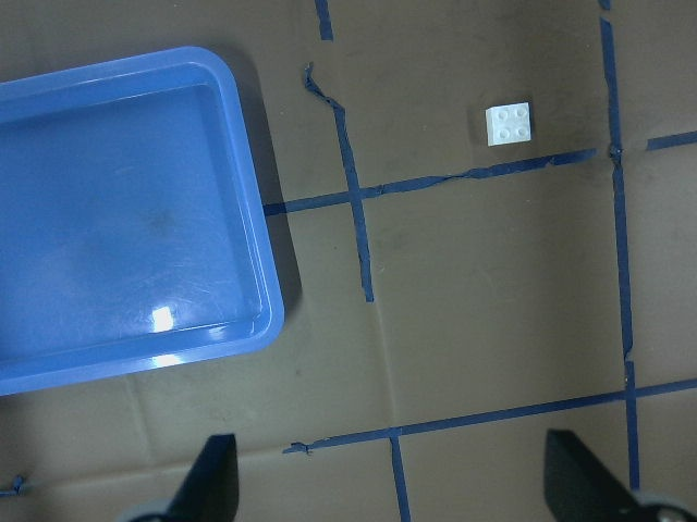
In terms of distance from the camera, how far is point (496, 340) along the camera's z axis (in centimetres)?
48.5

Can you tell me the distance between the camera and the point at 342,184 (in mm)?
455

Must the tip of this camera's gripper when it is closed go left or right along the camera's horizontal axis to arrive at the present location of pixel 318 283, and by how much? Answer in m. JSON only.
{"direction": "left", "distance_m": 0.045}

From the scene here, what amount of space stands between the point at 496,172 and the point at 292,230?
0.192 meters

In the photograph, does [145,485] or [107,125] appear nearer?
[107,125]

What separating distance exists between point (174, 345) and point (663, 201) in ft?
1.535

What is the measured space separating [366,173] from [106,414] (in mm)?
351

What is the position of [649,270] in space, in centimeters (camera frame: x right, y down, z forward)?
(27.7, 1.2, 47.2)

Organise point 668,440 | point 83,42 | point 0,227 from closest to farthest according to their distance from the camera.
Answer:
point 83,42, point 0,227, point 668,440

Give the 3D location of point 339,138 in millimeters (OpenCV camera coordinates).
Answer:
(-14, -106, 447)

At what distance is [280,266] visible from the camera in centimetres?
46.9

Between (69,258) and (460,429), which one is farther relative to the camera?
(460,429)

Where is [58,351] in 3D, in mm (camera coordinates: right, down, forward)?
(-288, 92, 486)

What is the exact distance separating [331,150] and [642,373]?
0.371 meters

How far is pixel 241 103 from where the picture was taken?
440mm

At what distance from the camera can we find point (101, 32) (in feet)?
1.411

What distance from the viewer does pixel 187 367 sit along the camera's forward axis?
490mm

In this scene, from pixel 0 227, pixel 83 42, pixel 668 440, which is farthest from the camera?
pixel 668 440

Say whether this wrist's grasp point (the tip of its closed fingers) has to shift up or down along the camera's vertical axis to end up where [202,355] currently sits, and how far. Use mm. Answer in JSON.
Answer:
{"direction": "down", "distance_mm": 28}

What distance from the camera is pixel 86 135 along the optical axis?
1.461ft

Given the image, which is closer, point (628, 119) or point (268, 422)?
point (628, 119)

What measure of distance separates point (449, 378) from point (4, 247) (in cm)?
43.7

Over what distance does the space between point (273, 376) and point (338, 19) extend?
13.08 inches

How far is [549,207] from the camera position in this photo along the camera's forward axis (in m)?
0.460

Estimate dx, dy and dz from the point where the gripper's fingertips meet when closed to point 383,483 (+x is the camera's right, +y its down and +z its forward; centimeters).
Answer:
(1.9, 17.1, 35.5)

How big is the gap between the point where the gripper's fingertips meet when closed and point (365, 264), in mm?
314

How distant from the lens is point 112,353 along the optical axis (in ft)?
1.541
